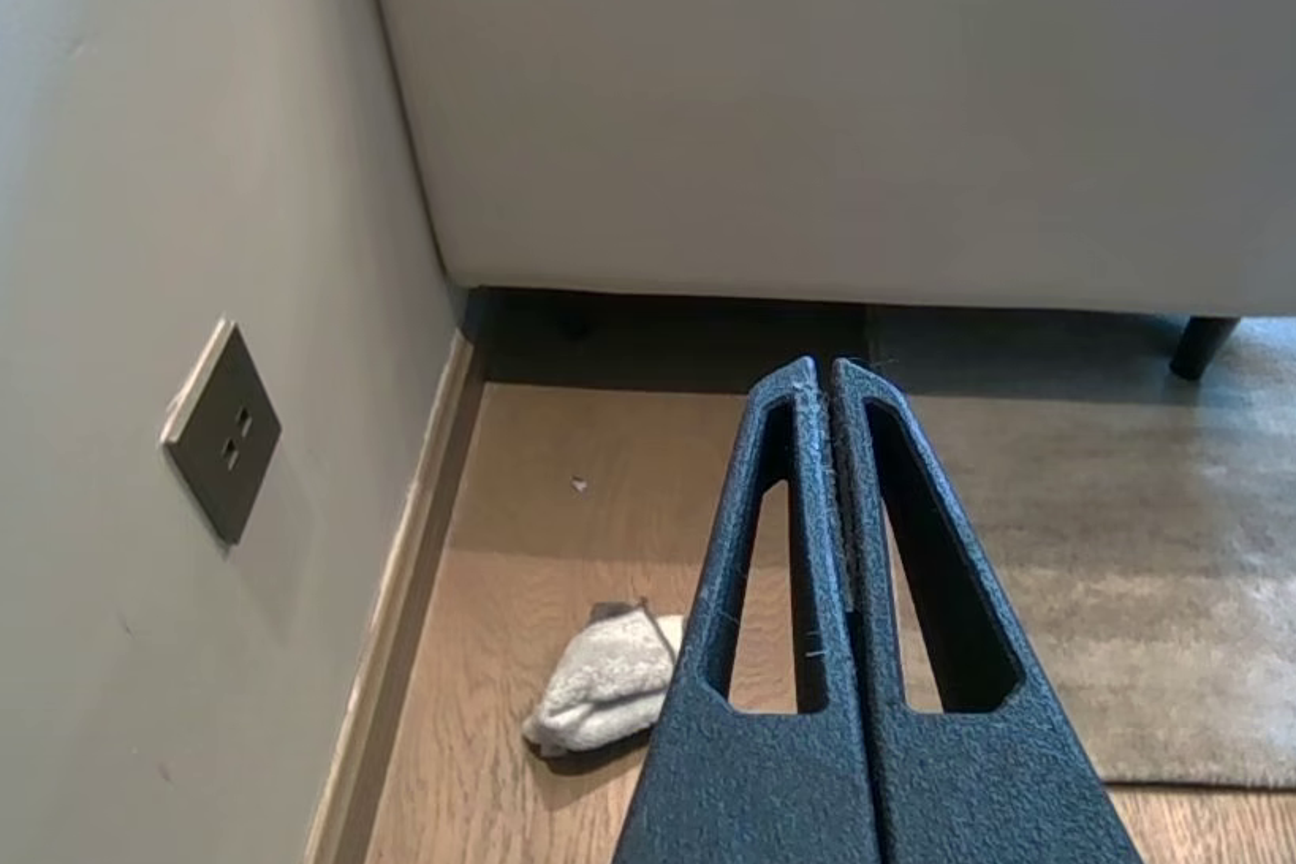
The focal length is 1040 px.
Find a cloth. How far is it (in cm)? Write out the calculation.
Location: (600, 682)
Edge pixels: (571, 754), (651, 614)
Size in the image = √((651 - 571)² + (754 - 614)²) = 161 px
True size ≈ 12.2 cm
Depth = focal length · true size / size in the image = 1040 · 12.2 / 161 = 78.8 cm
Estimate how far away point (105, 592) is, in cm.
43.4
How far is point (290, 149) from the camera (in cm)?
59.5
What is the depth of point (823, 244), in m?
0.879
